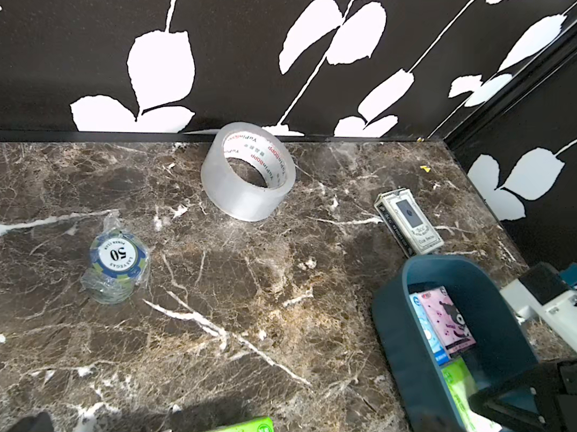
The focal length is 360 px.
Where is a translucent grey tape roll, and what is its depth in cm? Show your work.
Location: (245, 142)
Opposite edges: (221, 209), (271, 135)
Span in the image = √((271 − 221)² + (209 − 135)²) = 89 px
Real span ≈ 10.5 cm
Distance = focal length × real span / span in the image = 360 × 10.5 / 89 = 42.5 cm
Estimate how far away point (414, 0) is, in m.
0.426
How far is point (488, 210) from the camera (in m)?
0.661
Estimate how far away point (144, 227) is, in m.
0.348
